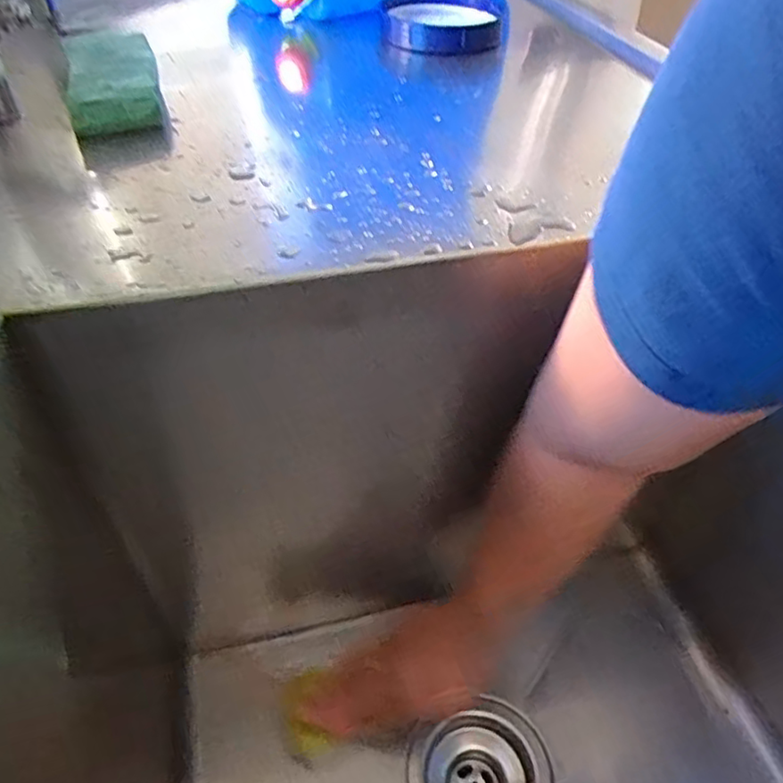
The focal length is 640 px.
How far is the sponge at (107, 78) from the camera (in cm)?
47.8
